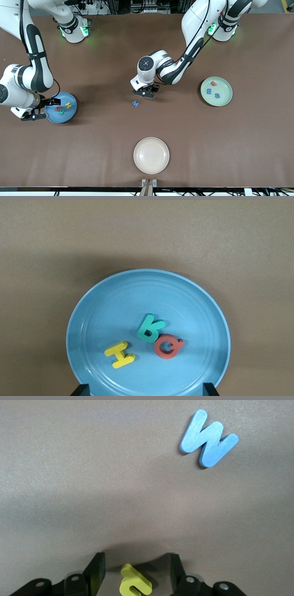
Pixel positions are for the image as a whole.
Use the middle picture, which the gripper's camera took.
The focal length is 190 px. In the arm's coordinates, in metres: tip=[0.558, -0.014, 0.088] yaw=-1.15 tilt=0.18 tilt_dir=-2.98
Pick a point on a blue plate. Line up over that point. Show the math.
Blue plate: pixel (188, 306)
Going straight down, the gripper lands at: (152, 345)
Gap right in the image ≈ 0.044 m
Gap up in the image ≈ 0.049 m
Image right, in the arm's axes = (cos(yaw), sin(yaw)) = (cos(-1.15), sin(-1.15)) = (0.408, -0.913)
Image up, in the arm's axes = (-sin(yaw), cos(yaw)) = (0.913, 0.408)
Move = gap right × image right + gap up × image up = 0.044 × (0.408, -0.913) + 0.049 × (0.913, 0.408) = (0.063, -0.020) m
New position = tip + move = (0.558, -0.014) + (0.063, -0.020) = (0.621, -0.034) m
Distance to move = √(0.063² + (-0.020)²) = 0.066 m
Already lined up (within 0.02 m)? 0.066 ≥ 0.02, so no
